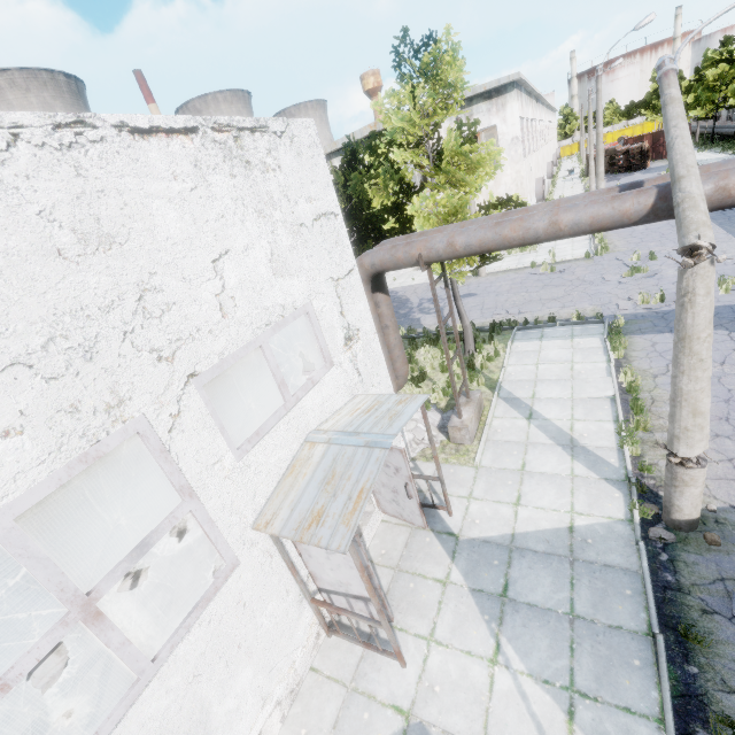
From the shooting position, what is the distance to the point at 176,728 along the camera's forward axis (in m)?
4.13

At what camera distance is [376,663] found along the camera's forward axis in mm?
5891

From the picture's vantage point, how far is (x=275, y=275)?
572 centimetres

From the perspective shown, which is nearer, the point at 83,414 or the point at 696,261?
the point at 83,414

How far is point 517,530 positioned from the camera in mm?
7230

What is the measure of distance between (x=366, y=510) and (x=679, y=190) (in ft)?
26.8

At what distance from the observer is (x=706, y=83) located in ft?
129

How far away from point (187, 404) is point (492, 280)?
20.3 m

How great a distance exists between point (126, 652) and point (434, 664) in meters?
4.31

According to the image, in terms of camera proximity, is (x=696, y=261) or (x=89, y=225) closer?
(x=89, y=225)

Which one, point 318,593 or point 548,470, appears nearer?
point 318,593

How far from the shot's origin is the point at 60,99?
7344 centimetres

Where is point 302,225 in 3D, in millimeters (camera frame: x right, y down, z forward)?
(-1119, -2445, 6336)

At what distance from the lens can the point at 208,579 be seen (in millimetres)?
8156

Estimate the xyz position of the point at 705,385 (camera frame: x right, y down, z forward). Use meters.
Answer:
(4.94, 0.26, 5.37)

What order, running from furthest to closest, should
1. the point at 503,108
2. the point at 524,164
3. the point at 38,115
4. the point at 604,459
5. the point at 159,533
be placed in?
the point at 524,164, the point at 503,108, the point at 604,459, the point at 159,533, the point at 38,115

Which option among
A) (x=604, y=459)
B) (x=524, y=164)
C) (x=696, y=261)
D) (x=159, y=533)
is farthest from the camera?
(x=524, y=164)

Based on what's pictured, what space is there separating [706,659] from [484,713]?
3018 mm

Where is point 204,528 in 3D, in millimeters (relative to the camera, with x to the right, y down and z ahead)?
(-2019, 2005, 4566)

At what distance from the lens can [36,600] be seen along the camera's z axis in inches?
335

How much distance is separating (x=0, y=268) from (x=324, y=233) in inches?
187

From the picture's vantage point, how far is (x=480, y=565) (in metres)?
6.81

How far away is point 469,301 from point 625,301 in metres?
7.01
